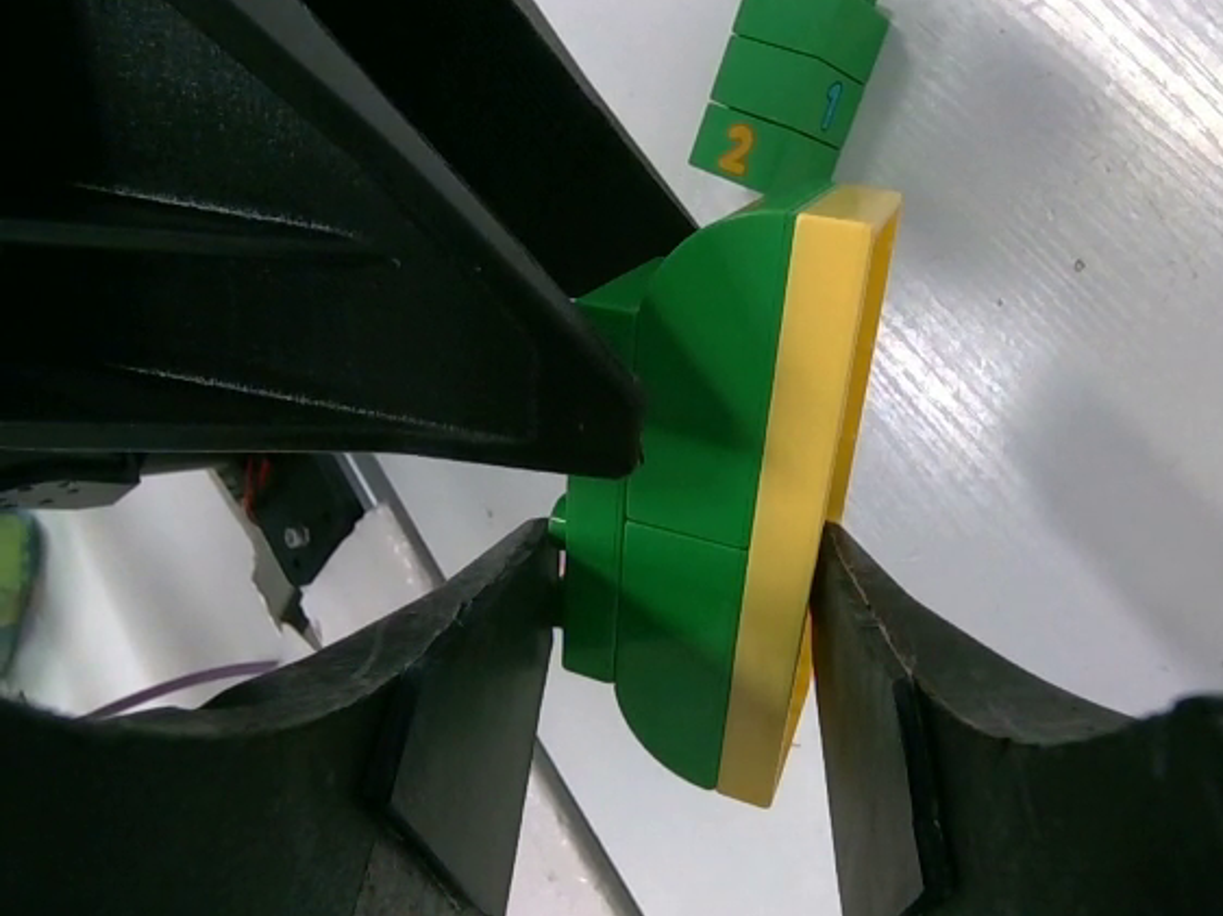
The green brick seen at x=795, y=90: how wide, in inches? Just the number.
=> 0.7
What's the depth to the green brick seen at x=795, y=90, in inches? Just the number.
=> 9.2
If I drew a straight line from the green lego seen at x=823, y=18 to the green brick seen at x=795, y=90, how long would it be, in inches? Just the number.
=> 0.8
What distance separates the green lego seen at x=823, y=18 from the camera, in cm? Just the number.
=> 22.6
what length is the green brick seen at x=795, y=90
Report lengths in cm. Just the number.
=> 4.1
